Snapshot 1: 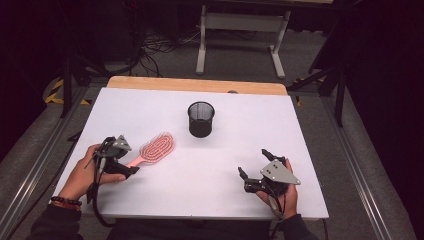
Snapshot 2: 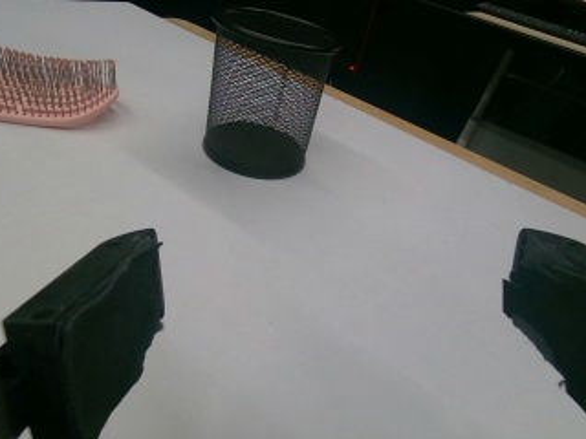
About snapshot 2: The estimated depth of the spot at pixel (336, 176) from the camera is 32.4 centimetres.
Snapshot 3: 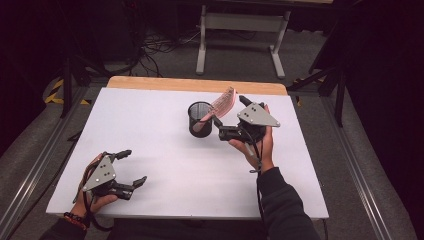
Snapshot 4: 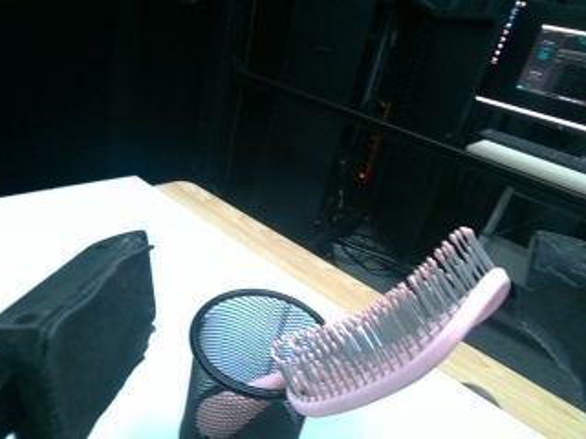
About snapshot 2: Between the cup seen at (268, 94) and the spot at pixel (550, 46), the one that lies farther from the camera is the spot at pixel (550, 46).
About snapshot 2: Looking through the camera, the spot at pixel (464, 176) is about 38.5 centimetres away.
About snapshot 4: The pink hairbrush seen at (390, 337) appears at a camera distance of 15.8 centimetres.
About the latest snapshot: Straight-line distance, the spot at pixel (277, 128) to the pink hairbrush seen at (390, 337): 144.6 centimetres.
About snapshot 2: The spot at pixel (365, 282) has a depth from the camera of 23.1 centimetres.
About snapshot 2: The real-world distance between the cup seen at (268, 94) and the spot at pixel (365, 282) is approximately 13.4 centimetres.
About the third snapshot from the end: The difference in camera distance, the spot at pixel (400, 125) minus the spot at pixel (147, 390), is 36.3 centimetres.
